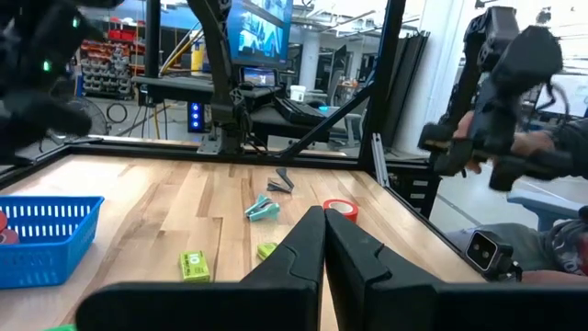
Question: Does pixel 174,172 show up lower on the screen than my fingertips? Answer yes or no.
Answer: No

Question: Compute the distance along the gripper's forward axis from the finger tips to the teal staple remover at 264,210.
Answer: 36.1 cm

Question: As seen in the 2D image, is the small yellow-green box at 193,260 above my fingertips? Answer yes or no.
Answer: No

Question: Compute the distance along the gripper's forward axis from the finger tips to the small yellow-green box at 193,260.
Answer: 20.4 cm

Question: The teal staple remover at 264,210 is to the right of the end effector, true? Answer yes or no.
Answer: No

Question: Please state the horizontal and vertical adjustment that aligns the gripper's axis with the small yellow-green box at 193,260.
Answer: Left by 13.7 cm / down by 17.4 cm

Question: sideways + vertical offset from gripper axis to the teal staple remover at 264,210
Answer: Left by 6.7 cm / down by 18.7 cm

